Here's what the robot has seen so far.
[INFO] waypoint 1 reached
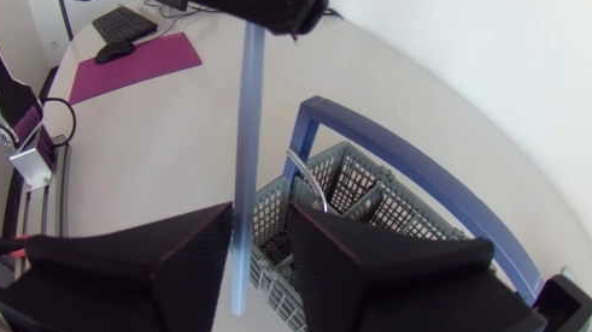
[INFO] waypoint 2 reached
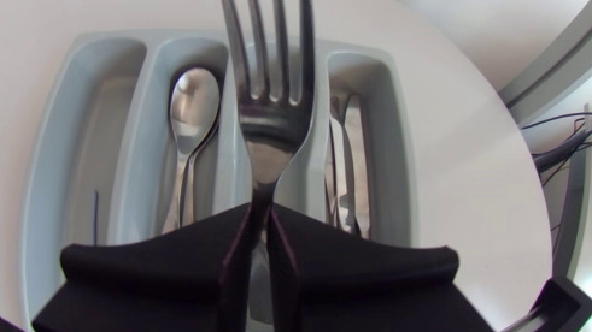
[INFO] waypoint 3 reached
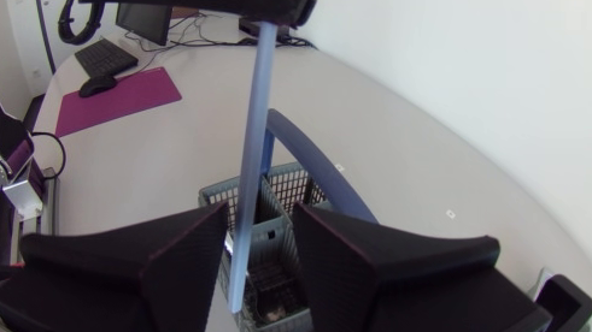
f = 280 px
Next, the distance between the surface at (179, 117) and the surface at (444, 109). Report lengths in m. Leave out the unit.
0.680
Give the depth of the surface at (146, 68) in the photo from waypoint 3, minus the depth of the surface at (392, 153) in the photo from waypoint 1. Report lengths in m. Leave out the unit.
0.617
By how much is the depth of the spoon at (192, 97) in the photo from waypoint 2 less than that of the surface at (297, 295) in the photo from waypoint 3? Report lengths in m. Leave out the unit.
0.085
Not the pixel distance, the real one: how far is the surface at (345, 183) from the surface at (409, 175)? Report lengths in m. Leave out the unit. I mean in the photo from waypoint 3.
0.392
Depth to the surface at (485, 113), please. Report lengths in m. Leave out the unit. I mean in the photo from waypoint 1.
0.579
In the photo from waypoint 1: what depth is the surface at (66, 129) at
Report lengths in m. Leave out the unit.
0.413
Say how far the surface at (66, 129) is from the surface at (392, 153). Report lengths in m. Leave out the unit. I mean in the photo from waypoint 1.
0.587
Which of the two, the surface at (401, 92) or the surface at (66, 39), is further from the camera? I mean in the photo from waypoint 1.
surface at (66, 39)
